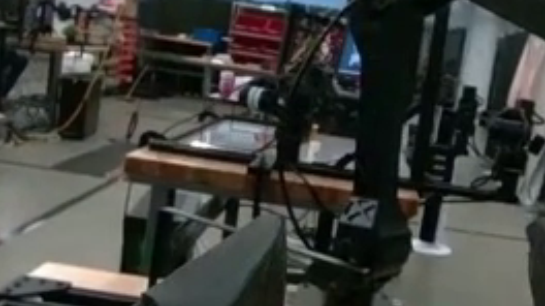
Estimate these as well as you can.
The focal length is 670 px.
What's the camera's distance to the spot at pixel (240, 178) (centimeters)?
174.6 centimeters
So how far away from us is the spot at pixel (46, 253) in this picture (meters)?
3.333 meters
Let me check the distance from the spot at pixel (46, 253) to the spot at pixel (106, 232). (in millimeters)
418 millimeters
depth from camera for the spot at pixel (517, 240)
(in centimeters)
427.1 centimeters
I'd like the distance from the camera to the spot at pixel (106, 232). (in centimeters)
370.3 centimeters
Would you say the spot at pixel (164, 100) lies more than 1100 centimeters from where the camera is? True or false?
False
